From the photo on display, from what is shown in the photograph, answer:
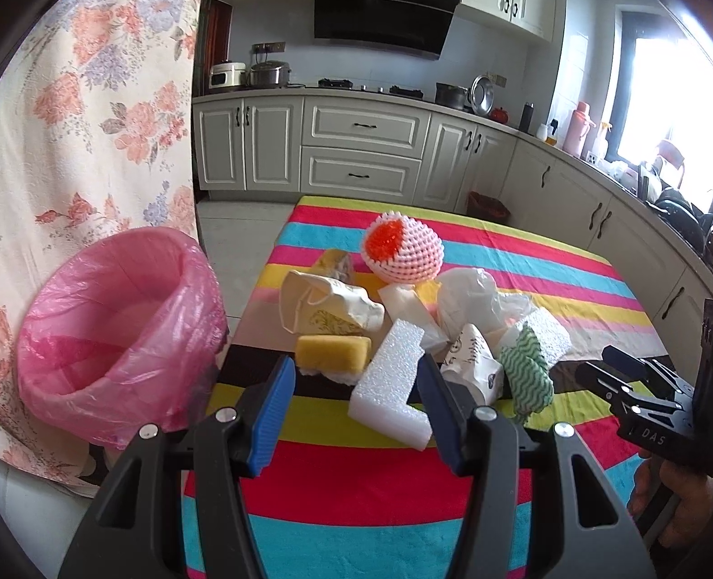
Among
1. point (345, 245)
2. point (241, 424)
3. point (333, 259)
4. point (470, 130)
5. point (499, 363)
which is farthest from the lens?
point (470, 130)

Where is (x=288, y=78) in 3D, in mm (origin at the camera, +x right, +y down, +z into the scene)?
(-478, -1485, 1509)

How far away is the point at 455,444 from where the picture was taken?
0.07m

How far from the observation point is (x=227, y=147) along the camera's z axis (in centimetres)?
149.4

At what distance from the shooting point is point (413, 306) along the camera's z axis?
0.28 m

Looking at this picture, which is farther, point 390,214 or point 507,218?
point 507,218

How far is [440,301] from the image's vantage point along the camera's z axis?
0.28m

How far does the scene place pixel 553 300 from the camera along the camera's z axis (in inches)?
14.19

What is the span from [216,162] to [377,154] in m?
1.07

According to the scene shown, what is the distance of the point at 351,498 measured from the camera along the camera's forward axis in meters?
0.16

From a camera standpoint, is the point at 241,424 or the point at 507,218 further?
the point at 507,218

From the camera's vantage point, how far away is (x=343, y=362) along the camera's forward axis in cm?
19.5

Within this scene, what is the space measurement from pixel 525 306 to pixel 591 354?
0.17 meters

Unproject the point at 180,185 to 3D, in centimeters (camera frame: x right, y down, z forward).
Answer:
(-37.1, -22.0, 47.5)

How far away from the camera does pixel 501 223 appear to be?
149.2 cm

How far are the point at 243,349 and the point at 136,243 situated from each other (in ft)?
0.65

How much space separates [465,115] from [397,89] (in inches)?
18.50

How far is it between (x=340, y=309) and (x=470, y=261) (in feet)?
0.90

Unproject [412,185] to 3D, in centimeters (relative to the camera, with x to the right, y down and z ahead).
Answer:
(35.2, -65.8, 165.8)

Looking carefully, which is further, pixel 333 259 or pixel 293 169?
pixel 293 169

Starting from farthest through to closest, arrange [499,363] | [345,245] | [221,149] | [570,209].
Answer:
[221,149], [570,209], [345,245], [499,363]

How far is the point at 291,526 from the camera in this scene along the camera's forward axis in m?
0.14

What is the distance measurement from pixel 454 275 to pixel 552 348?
0.420 ft
